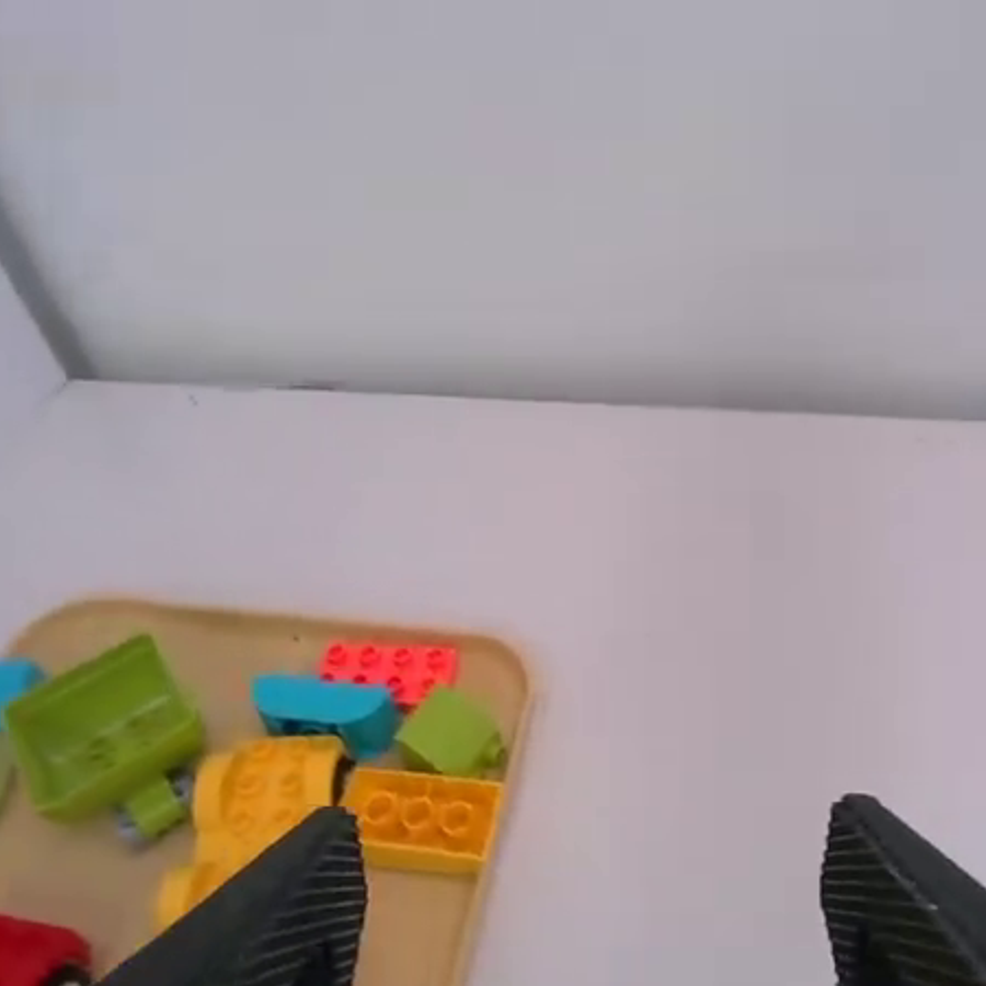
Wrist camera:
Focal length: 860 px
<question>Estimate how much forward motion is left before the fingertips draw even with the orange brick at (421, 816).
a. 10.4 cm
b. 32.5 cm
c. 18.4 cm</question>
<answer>c</answer>
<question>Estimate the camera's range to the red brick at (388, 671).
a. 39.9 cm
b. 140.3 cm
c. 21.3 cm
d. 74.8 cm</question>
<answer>a</answer>
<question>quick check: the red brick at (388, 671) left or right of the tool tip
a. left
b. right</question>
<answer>a</answer>
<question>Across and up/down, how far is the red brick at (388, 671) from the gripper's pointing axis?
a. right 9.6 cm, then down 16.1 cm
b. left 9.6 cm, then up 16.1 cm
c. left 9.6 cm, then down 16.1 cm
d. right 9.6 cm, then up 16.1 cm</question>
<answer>c</answer>
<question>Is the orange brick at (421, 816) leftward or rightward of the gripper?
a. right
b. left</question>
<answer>b</answer>
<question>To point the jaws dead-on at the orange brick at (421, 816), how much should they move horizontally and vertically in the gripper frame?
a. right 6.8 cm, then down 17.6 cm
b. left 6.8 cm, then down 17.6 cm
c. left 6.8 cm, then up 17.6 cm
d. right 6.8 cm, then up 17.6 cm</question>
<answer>b</answer>
